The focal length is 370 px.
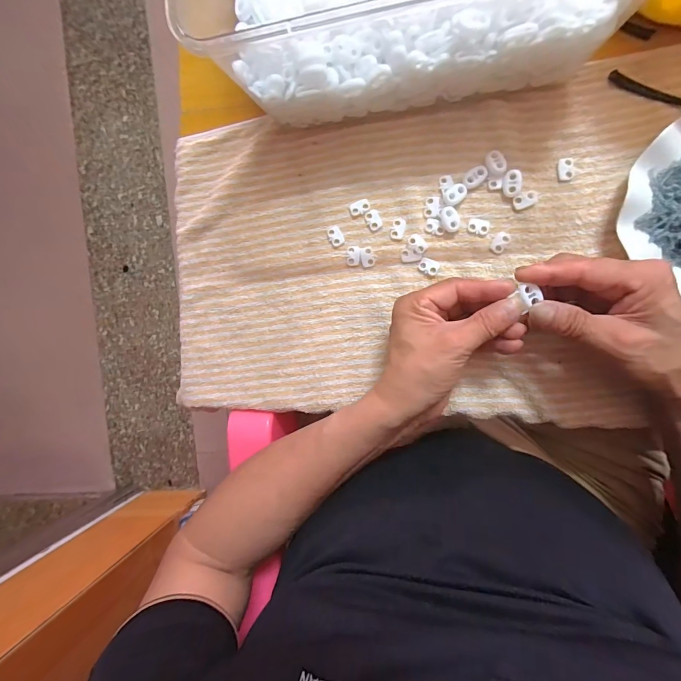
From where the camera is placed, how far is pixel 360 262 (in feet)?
1.132

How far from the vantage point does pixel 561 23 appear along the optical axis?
23.8 centimetres

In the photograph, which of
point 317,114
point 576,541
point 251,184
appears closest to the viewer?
point 576,541

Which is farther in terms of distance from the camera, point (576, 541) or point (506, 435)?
point (506, 435)

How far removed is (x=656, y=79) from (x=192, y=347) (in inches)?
18.82

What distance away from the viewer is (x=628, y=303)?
0.245 metres

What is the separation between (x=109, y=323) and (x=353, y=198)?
0.887 m

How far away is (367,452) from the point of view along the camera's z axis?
0.293 metres

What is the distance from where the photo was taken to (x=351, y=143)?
358mm

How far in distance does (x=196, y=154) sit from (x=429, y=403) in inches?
12.93

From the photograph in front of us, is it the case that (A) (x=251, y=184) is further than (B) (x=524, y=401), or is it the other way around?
(A) (x=251, y=184)

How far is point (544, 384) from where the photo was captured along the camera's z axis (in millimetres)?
323

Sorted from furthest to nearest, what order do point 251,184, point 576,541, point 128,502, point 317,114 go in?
point 128,502 → point 251,184 → point 317,114 → point 576,541

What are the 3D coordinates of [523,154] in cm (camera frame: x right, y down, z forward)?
(15.8, -16.1, 31.7)

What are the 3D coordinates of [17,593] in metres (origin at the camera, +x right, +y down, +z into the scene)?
(-0.480, 0.376, 0.545)

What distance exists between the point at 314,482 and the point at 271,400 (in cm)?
9.9

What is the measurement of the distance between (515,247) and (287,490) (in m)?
0.286

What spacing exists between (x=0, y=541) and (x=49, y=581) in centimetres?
55.4

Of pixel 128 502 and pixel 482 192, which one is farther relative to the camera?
pixel 128 502

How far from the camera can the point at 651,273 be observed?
238 millimetres

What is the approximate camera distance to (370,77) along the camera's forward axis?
275 mm

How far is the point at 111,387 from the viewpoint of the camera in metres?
0.945

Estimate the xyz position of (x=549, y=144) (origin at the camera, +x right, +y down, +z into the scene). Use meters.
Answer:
(0.180, -0.169, 0.316)
